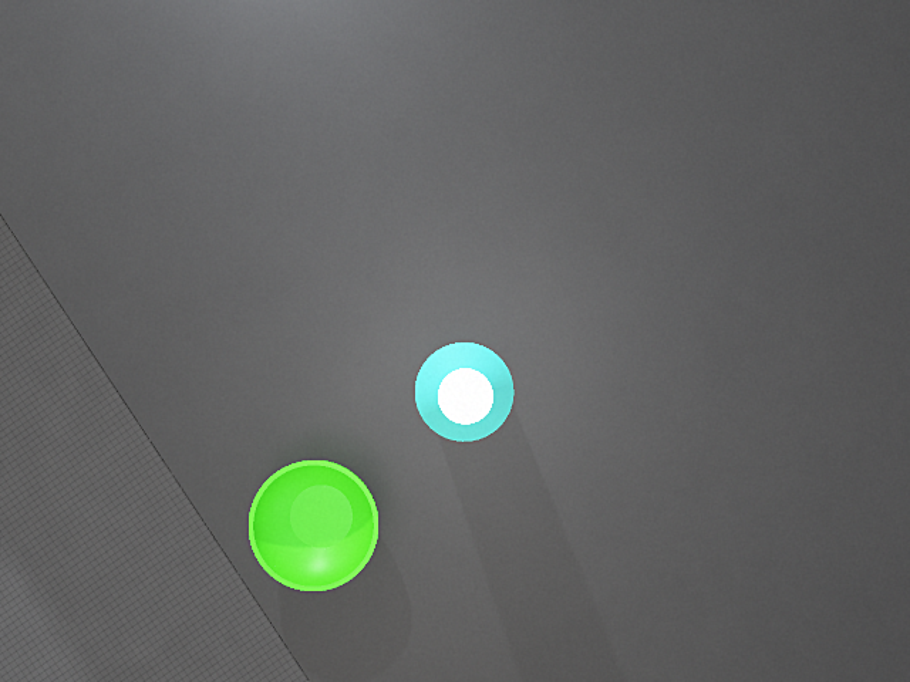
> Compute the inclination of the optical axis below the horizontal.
Approx. 89°.
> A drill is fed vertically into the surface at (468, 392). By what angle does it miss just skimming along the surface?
Approx. 90°.
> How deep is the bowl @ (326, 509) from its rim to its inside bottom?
Approx. 0.025 m.
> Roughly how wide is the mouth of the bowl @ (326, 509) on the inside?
Approx. 0.086 m.
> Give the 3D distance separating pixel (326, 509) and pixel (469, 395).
Approx. 0.193 m.
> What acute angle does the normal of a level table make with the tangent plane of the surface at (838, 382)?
Approx. 90°.
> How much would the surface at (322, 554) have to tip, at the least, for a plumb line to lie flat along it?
Approx. 54°.
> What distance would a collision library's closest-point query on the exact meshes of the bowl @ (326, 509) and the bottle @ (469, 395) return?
Approx. 0.069 m.
